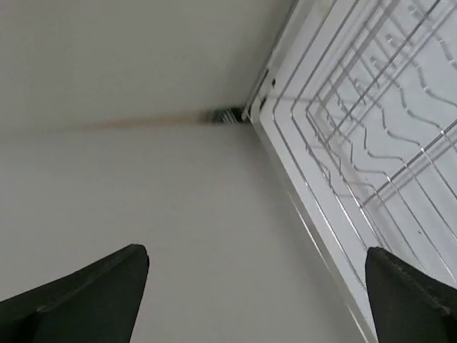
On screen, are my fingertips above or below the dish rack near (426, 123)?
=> below
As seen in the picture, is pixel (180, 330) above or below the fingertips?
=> below
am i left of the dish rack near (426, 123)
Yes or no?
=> yes
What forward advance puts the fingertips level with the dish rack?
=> about 286 millimetres
